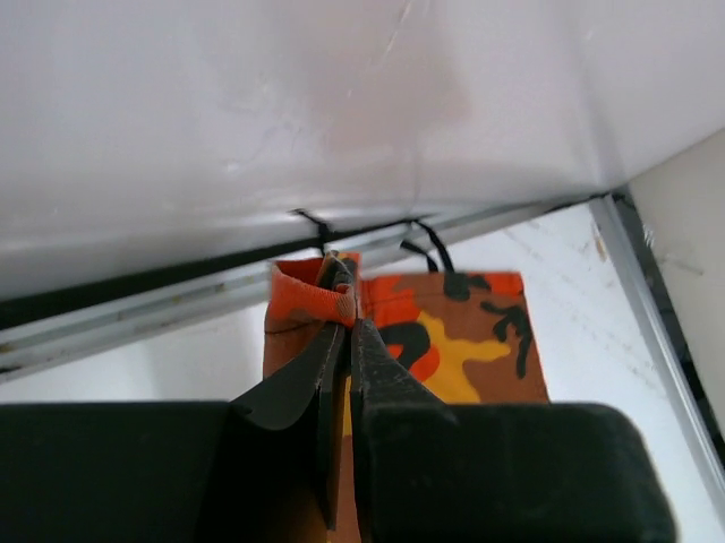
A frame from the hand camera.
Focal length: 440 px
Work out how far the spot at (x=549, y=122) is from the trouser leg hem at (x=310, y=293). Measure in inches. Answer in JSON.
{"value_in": 9.7}
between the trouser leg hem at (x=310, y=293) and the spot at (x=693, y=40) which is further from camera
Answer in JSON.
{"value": "spot at (x=693, y=40)"}
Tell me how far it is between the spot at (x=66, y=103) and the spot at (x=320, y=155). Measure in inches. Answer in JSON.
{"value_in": 5.2}
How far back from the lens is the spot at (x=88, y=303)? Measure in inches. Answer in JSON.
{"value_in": 15.7}
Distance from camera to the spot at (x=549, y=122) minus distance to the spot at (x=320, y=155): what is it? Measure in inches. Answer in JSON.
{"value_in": 1.6}
